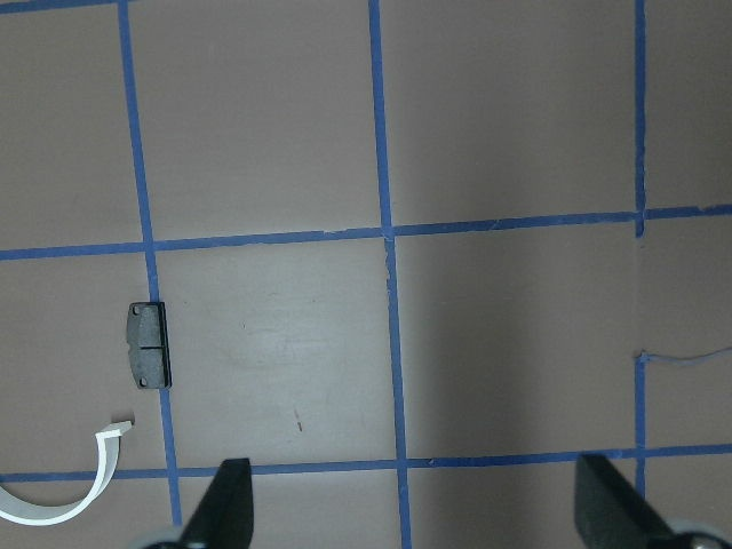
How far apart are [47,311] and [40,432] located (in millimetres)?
131

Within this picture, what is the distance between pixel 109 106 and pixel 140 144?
4.6 cm

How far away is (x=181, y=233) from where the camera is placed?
0.525m

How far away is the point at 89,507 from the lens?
0.564 metres

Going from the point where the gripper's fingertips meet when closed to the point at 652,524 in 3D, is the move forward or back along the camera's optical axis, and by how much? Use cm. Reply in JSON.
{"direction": "back", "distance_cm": 5.0}

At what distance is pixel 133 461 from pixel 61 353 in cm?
13.4

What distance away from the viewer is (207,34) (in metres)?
0.501

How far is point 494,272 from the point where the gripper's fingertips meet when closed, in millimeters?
379

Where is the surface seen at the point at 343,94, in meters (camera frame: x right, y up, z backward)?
(-0.026, 0.170, -0.503)

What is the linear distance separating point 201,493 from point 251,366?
149mm

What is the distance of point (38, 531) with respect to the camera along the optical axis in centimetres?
57.0

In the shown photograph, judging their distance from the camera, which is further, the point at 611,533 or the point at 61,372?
the point at 61,372

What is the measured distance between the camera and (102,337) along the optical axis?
54.0cm

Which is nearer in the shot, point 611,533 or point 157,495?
point 611,533

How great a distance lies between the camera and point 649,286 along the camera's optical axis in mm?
515

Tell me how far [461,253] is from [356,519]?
29.9 centimetres

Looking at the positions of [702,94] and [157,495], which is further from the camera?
[157,495]

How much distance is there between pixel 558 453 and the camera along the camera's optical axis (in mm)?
538

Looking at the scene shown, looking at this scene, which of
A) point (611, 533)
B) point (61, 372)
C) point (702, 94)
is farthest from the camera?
point (61, 372)

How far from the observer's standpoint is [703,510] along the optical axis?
0.539 metres

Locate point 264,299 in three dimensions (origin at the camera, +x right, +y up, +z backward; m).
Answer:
(-0.106, -0.026, -0.530)

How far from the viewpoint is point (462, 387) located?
0.533m

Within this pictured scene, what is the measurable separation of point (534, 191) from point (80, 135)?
1.460 feet

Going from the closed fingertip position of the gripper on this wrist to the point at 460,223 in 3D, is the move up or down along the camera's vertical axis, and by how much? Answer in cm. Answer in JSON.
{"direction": "up", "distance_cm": 10.7}

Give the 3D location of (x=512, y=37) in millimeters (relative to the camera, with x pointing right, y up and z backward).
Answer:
(132, 220, -491)

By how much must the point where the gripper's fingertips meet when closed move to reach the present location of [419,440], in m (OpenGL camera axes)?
(0.037, -0.113, -0.381)

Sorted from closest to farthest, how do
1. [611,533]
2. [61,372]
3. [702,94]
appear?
[611,533], [702,94], [61,372]
